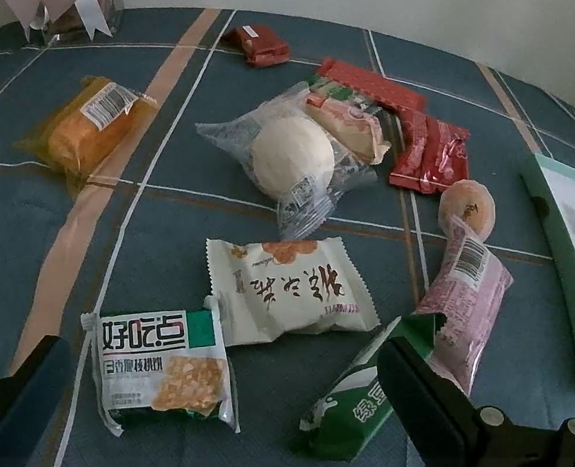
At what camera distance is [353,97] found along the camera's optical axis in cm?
30.7

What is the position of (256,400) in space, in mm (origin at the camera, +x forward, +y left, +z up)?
(167, 13, -84)

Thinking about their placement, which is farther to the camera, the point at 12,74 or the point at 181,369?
the point at 12,74

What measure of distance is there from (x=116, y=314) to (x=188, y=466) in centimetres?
8.3

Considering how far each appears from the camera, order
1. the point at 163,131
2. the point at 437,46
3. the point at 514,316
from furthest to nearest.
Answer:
the point at 437,46 > the point at 163,131 > the point at 514,316

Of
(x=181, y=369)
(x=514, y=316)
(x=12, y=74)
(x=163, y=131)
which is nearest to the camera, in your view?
(x=181, y=369)

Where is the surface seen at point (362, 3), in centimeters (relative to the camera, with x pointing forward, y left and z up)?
(44.9, -12.6, 33.6)

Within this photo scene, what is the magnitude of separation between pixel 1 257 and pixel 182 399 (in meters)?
0.160

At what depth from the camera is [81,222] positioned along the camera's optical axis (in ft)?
0.691

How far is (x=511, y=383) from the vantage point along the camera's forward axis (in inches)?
7.44

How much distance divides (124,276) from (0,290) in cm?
8.6

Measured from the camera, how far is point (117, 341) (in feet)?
0.483

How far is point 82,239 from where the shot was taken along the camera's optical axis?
20.3cm

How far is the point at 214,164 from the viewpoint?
25.8 centimetres

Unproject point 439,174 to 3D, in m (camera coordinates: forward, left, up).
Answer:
(0.271, -0.124, 0.046)

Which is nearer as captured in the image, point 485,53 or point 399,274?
point 399,274

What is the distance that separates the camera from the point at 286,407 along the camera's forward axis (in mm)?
167

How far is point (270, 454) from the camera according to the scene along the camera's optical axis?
151 millimetres

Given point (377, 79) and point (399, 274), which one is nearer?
point (399, 274)

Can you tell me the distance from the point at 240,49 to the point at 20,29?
1.303ft

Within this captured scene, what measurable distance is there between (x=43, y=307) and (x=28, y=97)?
25.6 cm

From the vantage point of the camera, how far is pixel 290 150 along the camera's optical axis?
21.4 cm

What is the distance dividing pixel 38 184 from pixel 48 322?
4.66 inches
